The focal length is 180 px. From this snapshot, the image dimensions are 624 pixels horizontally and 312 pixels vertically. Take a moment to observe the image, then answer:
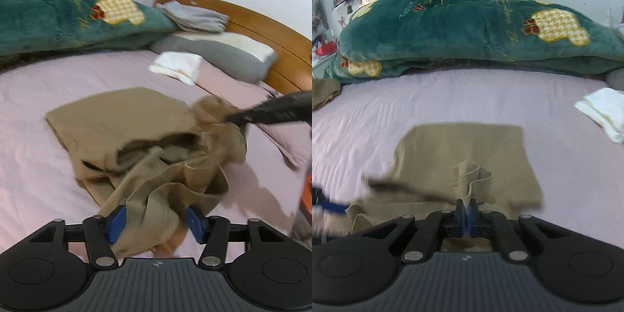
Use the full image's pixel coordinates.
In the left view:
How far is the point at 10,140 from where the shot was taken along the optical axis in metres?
0.207

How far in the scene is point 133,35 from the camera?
69.4 centimetres

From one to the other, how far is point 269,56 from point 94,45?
29.91 inches

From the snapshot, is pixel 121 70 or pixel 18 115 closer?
pixel 18 115

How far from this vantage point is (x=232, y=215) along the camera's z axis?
22.3 centimetres

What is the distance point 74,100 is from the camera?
0.326 m

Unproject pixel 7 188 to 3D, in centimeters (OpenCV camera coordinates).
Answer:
(-17.8, 3.6, 15.6)

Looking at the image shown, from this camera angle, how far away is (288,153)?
0.413 meters

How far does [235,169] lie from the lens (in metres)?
0.299

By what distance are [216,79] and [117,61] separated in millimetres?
370

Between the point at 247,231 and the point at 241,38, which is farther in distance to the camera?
the point at 241,38

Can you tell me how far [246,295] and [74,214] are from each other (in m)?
0.174

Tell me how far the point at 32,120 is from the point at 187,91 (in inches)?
17.16

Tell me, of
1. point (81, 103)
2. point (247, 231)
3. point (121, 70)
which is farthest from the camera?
point (121, 70)

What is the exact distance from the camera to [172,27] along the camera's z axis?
30.59 inches

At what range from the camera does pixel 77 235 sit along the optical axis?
0.080 m

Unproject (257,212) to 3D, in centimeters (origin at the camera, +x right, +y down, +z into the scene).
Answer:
(16.0, 8.8, 23.9)
